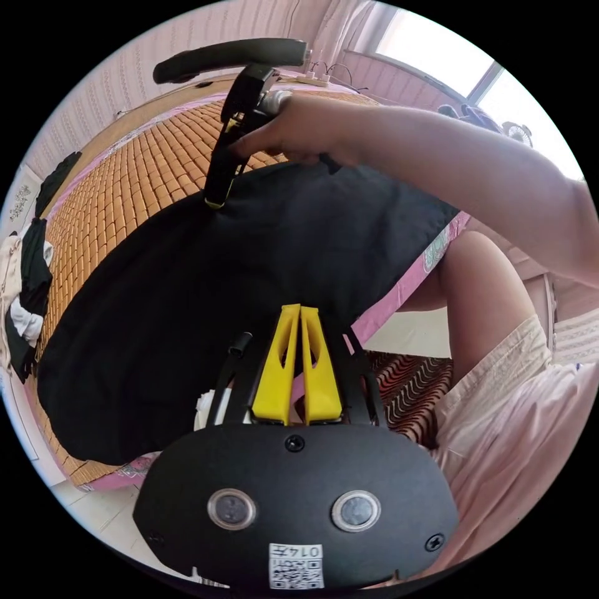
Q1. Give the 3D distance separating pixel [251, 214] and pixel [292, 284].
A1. around 9.4 centimetres

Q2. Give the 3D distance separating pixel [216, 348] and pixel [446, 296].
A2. around 43.2 centimetres

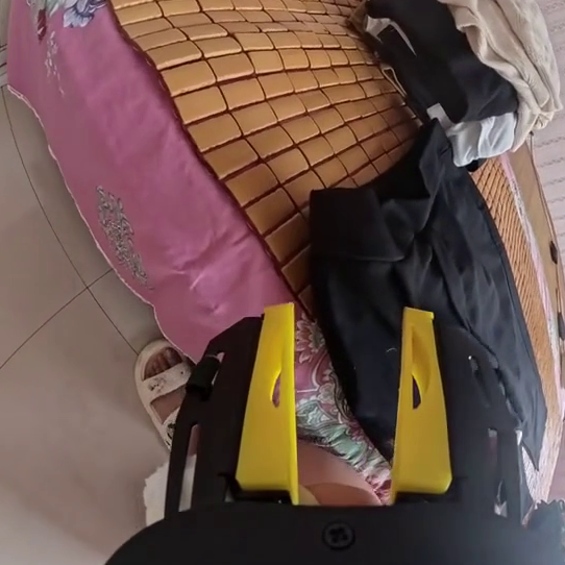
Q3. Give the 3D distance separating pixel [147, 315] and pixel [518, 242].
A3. around 90.6 centimetres

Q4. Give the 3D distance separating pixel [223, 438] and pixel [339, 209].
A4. around 15.5 centimetres

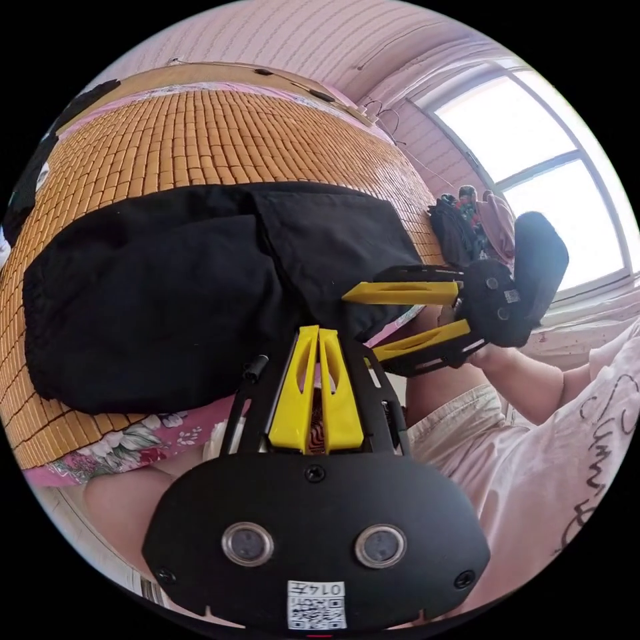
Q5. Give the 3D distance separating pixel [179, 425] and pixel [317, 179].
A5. around 43.8 centimetres

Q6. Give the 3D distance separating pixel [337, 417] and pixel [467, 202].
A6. around 83.1 centimetres

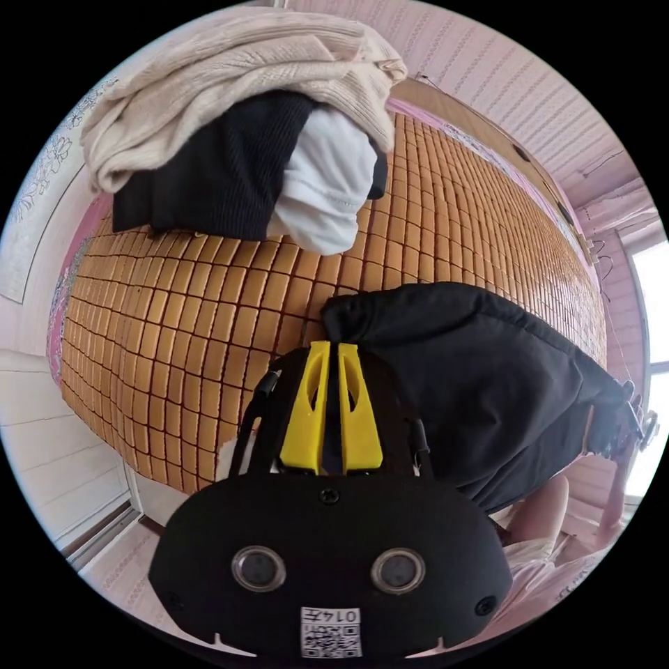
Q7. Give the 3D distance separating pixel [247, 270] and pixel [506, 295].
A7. around 35.1 centimetres

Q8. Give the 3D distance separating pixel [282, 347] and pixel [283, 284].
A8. around 5.8 centimetres

